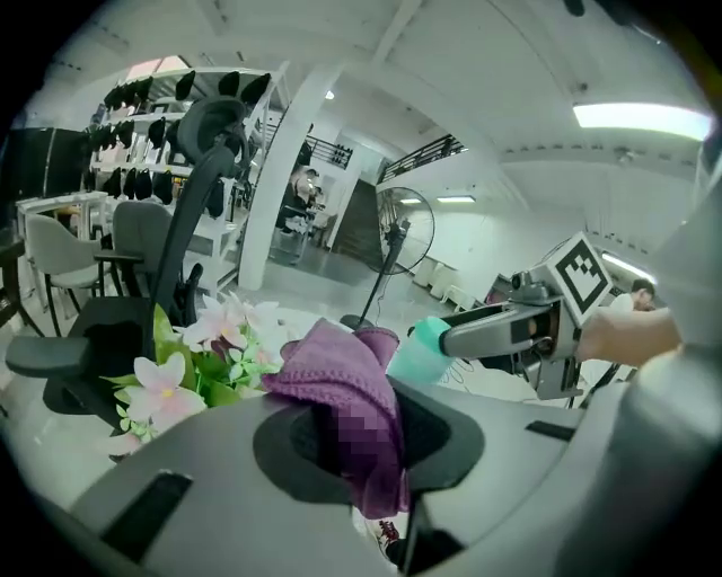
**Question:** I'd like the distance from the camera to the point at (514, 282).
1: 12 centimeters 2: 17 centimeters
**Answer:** 2

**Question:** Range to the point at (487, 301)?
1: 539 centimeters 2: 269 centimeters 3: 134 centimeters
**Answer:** 2

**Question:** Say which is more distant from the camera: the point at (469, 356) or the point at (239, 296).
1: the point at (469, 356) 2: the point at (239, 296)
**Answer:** 2

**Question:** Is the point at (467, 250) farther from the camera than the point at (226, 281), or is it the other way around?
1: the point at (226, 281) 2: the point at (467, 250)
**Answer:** 2

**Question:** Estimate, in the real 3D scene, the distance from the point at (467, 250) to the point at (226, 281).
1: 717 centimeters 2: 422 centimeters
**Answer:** 2

